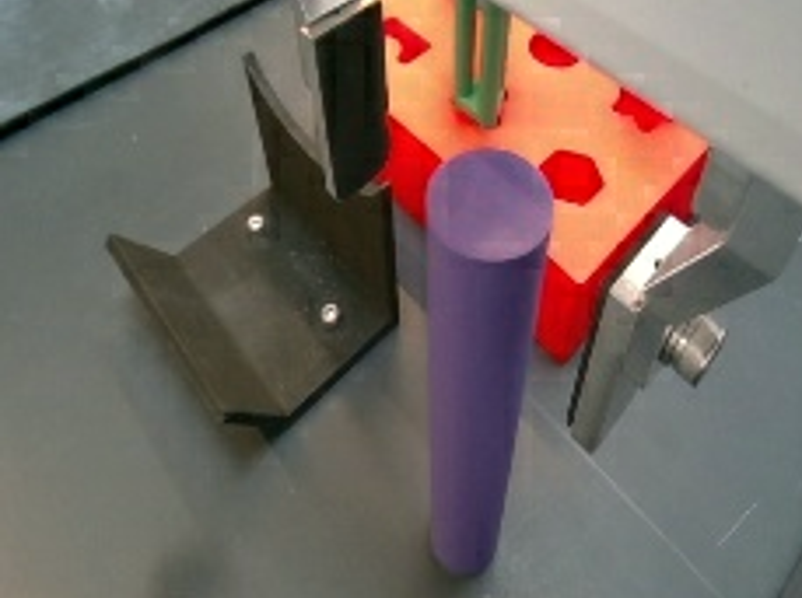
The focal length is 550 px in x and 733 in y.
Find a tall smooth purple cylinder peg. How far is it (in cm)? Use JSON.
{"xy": [492, 211], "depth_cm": 13.4}
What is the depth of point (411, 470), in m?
0.272
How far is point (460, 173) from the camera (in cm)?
14.0
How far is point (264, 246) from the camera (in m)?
0.330
